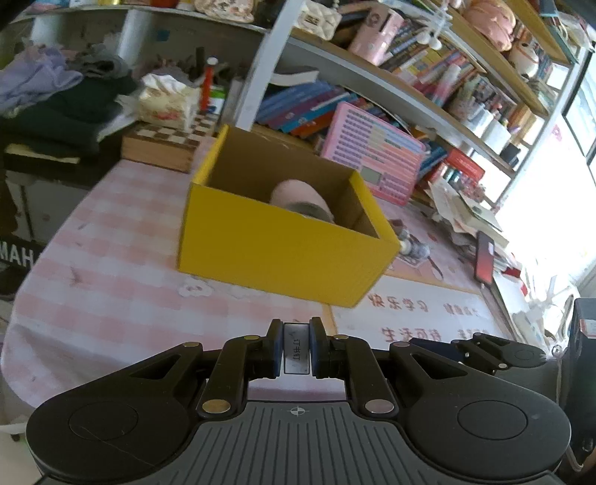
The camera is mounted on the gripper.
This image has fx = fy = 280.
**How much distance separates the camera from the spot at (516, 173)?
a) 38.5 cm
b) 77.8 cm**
b) 77.8 cm

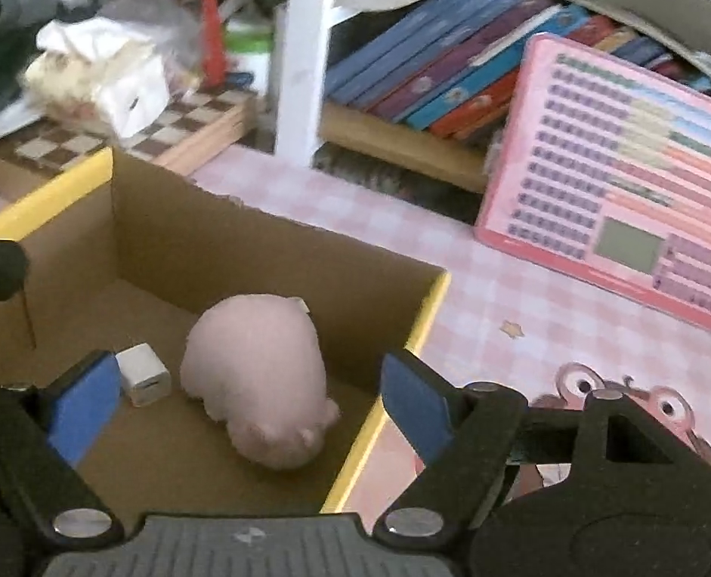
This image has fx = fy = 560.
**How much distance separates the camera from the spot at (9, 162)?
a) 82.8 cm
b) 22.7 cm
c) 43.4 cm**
c) 43.4 cm

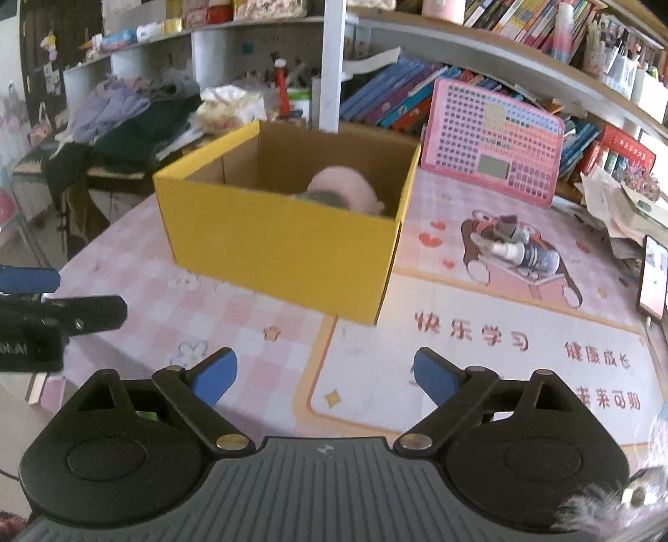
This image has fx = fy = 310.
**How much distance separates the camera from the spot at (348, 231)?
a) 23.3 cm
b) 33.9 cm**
a) 23.3 cm

